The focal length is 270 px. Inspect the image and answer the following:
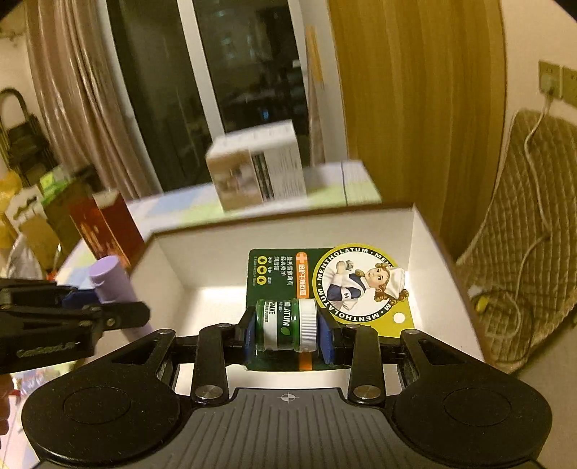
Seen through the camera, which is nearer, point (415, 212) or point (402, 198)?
point (415, 212)

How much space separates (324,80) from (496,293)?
873 mm

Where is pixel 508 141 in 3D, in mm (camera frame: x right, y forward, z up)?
(583, 490, 289)

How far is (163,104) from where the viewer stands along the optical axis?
151.9 cm

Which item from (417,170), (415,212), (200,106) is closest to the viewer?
(415,212)

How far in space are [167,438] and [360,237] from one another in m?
0.30

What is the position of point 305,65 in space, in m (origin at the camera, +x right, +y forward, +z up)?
(0.101, 1.244, 1.029)

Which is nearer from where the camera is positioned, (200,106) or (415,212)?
(415,212)

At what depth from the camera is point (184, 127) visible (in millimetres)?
1634

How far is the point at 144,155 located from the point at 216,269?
5.728ft

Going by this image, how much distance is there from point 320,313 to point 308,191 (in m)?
0.47

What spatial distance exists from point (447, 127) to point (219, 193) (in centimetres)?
60.8

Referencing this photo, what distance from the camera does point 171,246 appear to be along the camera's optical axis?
0.35 metres

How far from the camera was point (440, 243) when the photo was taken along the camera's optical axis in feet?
0.75

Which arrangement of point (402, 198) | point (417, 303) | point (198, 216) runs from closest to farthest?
point (417, 303)
point (198, 216)
point (402, 198)

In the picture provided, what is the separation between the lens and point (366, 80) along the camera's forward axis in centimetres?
52.2

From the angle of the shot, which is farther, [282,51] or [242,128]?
[242,128]

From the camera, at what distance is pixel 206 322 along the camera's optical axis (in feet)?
1.15

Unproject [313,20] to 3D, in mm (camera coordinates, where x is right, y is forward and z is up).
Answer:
(87, 673, 789)

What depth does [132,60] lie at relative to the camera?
1.27 metres

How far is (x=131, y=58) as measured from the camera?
4.127ft

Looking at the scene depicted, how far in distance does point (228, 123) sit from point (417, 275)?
1616mm

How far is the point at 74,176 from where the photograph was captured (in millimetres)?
1134
